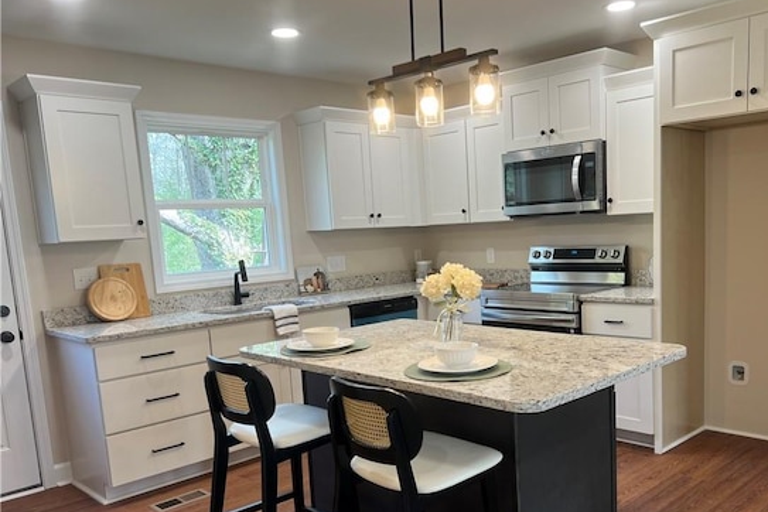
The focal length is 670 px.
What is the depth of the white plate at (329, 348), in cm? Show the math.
Endpoints: (284, 346), (354, 345)
Actual span ≈ 27.4 cm
Span in pixels = √((354 - 284)² + (346 - 345)²) = 70 px
Depth = focal length × actual span / span in pixels = 670 × 27.4 / 70 = 262.3 cm
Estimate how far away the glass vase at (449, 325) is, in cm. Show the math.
Endpoints: (449, 308), (449, 342)
Actual span ≈ 12.3 cm
Span in pixels = 342 - 308 = 34 px
Depth = focal length × actual span / span in pixels = 670 × 12.3 / 34 = 242.4 cm
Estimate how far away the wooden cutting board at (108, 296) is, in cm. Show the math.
Endpoints: (86, 299), (137, 299)
Actual span ≈ 29.2 cm
Span in pixels = 137 - 86 = 51 px
Depth = focal length × actual span / span in pixels = 670 × 29.2 / 51 = 383.6 cm
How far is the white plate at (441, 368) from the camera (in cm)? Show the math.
Endpoints: (417, 366), (497, 362)
Actual span ≈ 26.0 cm
Span in pixels = √((497 - 417)² + (366 - 362)²) = 80 px
Depth = focal length × actual span / span in pixels = 670 × 26.0 / 80 = 217.8 cm
